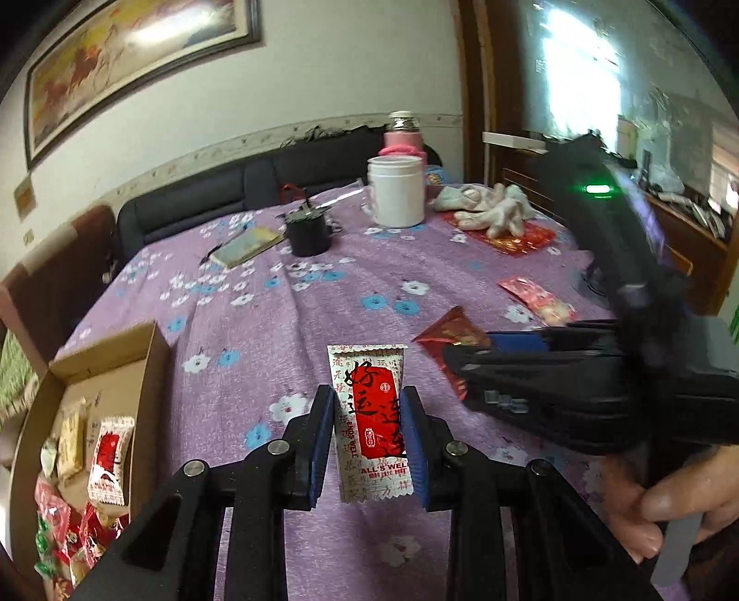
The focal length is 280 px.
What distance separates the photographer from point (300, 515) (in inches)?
5.05

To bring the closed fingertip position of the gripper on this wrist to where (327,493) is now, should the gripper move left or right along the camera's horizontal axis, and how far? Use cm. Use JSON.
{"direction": "left", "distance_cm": 2.1}

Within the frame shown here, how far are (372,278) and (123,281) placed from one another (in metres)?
0.485

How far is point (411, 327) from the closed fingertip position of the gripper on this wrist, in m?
0.121

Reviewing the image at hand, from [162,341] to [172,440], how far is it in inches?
4.25

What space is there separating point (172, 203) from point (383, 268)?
1397 millimetres

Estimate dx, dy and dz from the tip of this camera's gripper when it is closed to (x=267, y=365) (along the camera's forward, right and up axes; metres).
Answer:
(0.090, -0.079, -0.004)

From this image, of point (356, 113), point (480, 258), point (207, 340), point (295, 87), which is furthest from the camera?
point (356, 113)

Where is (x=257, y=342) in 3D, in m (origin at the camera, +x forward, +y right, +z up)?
(0.242, -0.097, -0.021)

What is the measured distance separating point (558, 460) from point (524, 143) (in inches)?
51.07

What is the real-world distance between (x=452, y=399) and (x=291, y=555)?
0.468ft

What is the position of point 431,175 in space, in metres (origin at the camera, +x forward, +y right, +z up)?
(1.071, 0.281, 0.605)

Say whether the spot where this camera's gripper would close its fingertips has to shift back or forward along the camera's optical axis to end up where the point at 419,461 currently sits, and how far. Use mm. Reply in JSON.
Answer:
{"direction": "back", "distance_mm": 53}

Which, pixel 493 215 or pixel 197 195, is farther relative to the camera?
pixel 197 195

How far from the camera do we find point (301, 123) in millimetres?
1280

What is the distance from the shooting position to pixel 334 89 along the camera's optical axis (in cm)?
120.2

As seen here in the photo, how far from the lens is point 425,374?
0.662ft

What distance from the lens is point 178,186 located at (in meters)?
1.127

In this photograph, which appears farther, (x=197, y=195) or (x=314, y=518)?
(x=197, y=195)

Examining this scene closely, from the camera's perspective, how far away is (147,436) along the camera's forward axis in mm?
144

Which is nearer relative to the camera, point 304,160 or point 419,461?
point 419,461

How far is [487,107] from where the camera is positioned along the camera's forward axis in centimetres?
113.1

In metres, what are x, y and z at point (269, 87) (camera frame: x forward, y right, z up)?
(1.101, -0.524, 1.269)

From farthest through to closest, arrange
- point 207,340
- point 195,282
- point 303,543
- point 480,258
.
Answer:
point 195,282, point 480,258, point 207,340, point 303,543

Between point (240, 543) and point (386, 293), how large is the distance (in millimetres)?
255

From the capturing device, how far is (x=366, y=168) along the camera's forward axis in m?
1.333

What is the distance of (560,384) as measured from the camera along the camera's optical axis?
7.7cm
